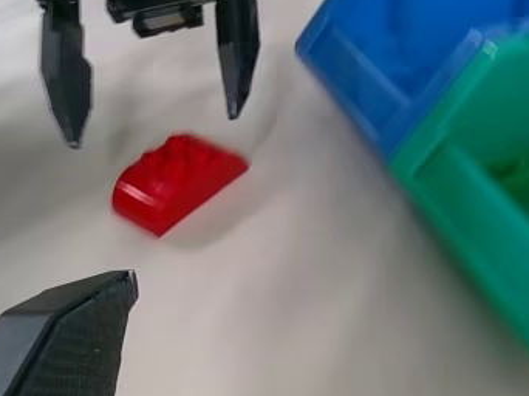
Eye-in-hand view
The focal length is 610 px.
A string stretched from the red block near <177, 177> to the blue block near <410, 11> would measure 16 cm.
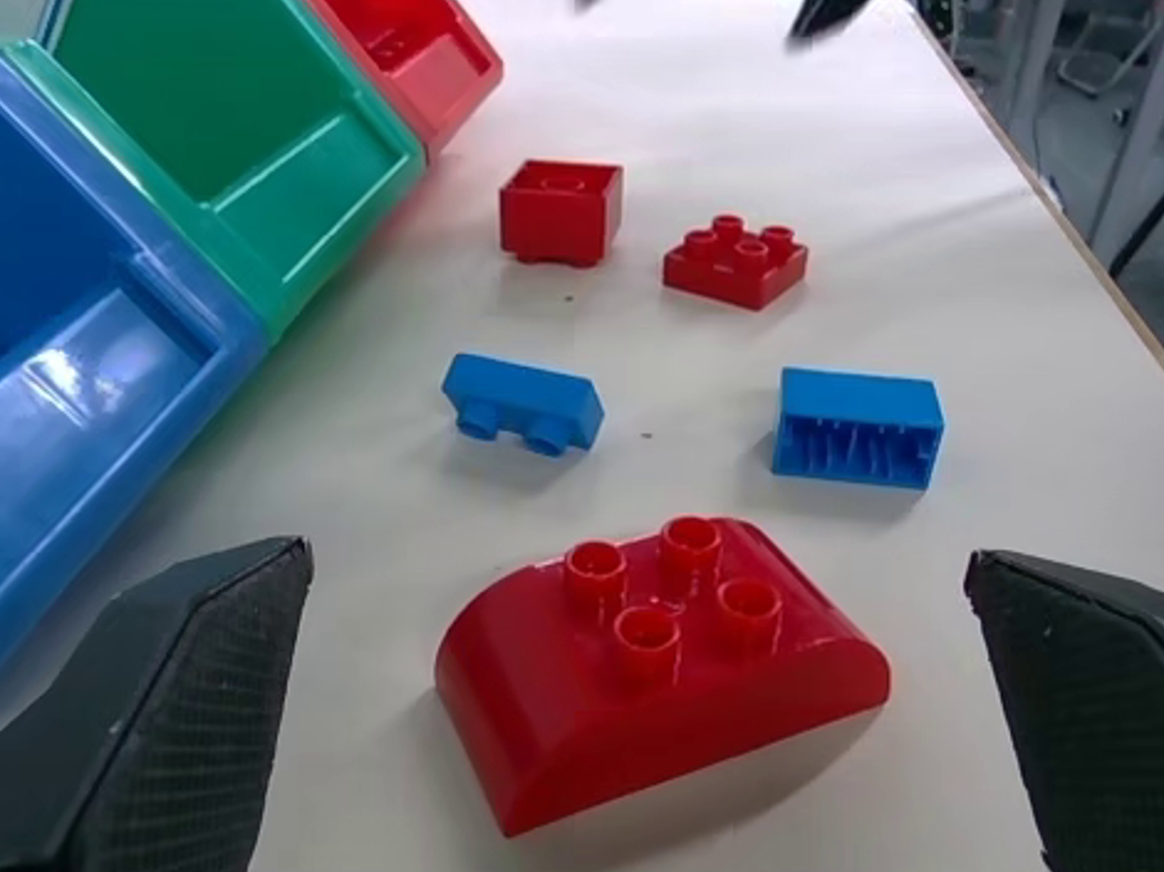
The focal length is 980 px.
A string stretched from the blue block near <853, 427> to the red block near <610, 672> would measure 9 cm.
